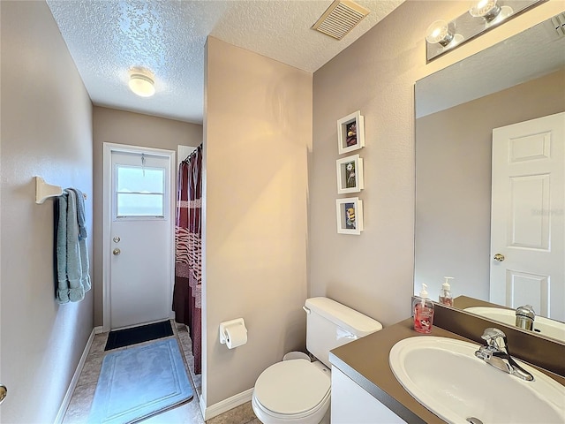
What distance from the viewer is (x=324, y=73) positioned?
5.90ft

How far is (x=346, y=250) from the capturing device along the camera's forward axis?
1.60m

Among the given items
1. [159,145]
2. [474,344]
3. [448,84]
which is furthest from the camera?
[159,145]

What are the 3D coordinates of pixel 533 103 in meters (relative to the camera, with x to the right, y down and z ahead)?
(0.90, -0.39, 0.86)

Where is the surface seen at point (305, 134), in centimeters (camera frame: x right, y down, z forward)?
(18, -60, 188)

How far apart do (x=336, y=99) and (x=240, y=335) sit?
1.69 meters

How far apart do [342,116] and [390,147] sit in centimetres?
47

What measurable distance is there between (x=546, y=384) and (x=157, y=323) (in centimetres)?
318

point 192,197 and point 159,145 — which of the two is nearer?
point 192,197

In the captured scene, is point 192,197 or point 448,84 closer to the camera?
point 448,84

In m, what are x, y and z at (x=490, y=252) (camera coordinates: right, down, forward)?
(0.85, 0.16, 0.98)

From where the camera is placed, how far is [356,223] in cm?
148

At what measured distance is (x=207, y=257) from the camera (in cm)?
153

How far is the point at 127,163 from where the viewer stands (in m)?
2.73

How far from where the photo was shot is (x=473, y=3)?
1021 mm

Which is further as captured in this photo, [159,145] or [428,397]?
[159,145]

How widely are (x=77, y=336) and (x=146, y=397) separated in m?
0.76

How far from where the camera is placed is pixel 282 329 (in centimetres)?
181

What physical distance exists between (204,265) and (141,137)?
200cm

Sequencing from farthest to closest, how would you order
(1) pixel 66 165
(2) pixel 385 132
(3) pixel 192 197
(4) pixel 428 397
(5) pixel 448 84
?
1. (3) pixel 192 197
2. (1) pixel 66 165
3. (2) pixel 385 132
4. (5) pixel 448 84
5. (4) pixel 428 397

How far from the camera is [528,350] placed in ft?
2.79

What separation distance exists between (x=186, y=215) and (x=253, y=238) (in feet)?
3.85

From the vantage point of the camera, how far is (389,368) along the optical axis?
31.9 inches
